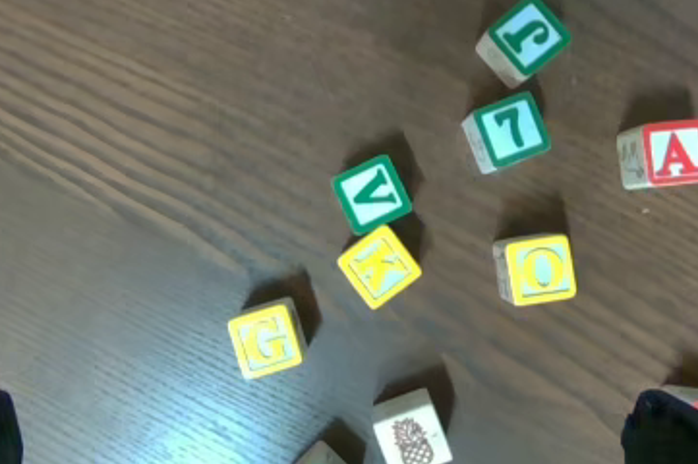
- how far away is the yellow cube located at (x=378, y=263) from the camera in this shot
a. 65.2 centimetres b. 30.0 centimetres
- b.
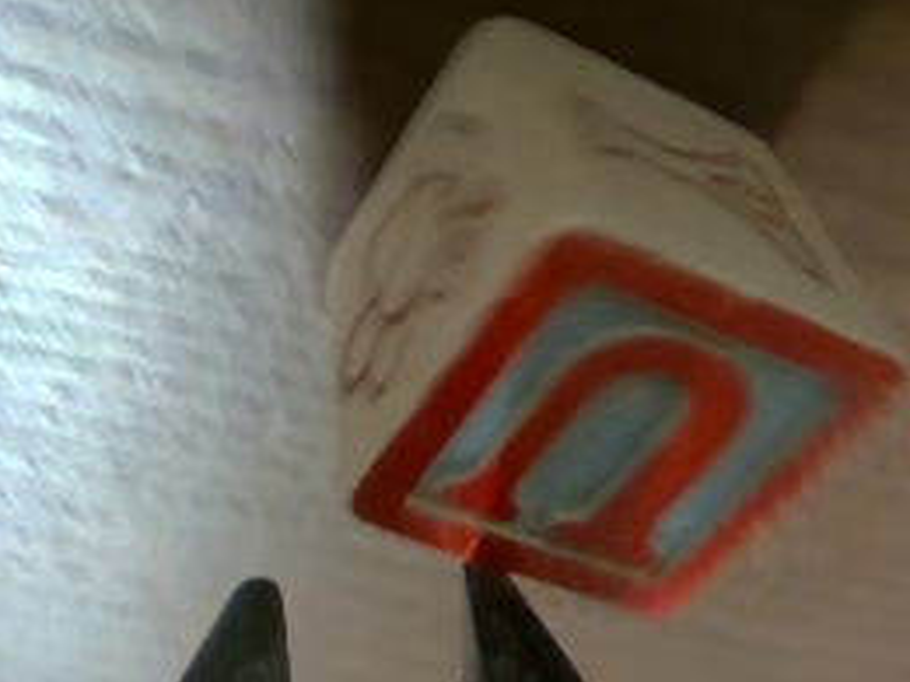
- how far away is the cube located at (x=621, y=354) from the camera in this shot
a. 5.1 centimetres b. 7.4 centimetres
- b.
